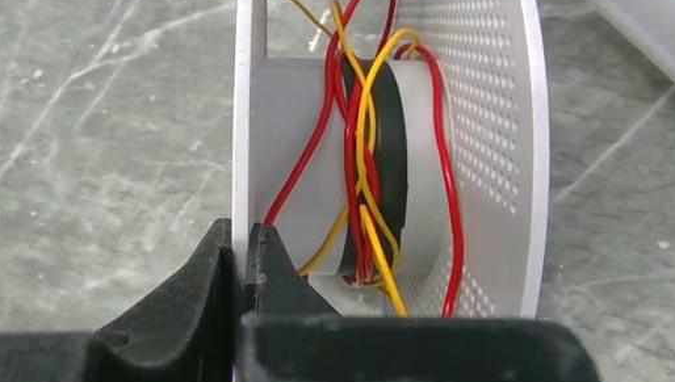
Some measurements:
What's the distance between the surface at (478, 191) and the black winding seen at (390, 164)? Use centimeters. Straight line: 3.2cm.
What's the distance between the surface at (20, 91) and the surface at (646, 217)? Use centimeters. Straight line: 40.7cm.
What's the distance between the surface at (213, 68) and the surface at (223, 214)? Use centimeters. Straight line: 9.5cm.
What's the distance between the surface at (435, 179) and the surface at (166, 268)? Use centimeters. Straight line: 23.1cm.
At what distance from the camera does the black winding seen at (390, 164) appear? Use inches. I'd say 7.1in.
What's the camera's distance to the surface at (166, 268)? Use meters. I'd say 0.357m.
